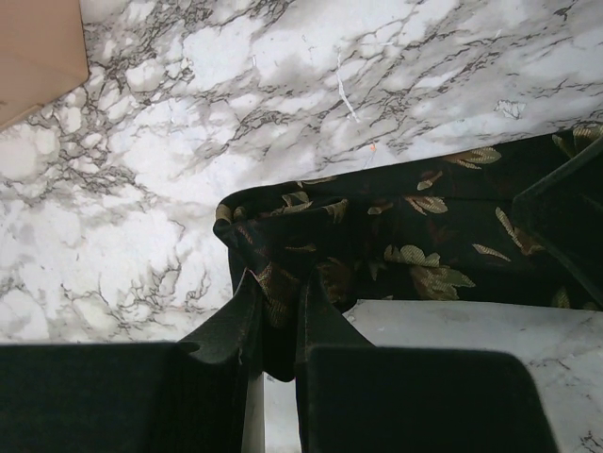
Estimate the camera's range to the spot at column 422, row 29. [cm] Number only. 18.3
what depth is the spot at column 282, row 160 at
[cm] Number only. 22.2
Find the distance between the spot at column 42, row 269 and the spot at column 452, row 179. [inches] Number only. 14.3
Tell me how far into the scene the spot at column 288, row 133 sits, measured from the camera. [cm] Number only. 21.9
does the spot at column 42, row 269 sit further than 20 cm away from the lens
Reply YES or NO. YES
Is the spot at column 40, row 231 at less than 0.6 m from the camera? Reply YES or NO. YES
